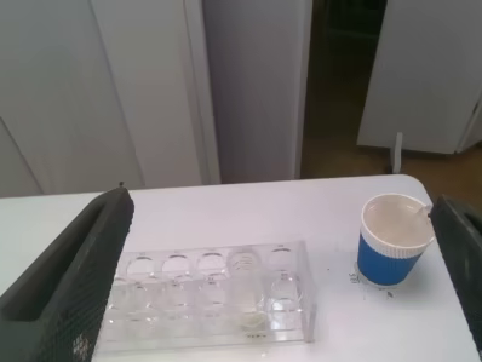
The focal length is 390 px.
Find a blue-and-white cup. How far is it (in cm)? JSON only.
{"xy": [395, 234], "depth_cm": 41.5}
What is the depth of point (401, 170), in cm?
161.6
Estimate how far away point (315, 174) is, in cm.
164.1
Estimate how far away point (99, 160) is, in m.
1.417
